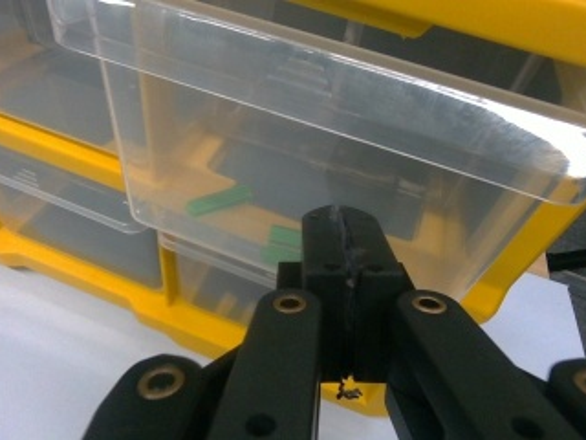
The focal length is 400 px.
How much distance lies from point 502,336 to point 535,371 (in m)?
0.028

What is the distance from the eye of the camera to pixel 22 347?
0.734 feet

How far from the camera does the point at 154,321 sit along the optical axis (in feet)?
0.745

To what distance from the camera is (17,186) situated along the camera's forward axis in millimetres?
181

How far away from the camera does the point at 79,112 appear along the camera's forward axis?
0.156m

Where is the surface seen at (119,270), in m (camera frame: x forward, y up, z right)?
(0.232, -0.029, -0.101)

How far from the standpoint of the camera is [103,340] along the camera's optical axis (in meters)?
0.233

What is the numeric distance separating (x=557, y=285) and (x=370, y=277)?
31.9 cm

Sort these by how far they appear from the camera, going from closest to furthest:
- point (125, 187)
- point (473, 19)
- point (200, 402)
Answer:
point (200, 402) → point (473, 19) → point (125, 187)

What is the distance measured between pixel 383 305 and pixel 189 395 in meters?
0.041

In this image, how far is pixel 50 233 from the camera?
0.231m

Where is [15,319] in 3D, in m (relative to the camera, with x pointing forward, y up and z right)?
(0.234, -0.059, -0.163)

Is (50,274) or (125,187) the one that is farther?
(50,274)

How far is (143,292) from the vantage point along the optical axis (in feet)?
0.760

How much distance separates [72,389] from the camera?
0.697 feet

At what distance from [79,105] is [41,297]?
0.150 meters

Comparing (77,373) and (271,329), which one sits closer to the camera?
(271,329)
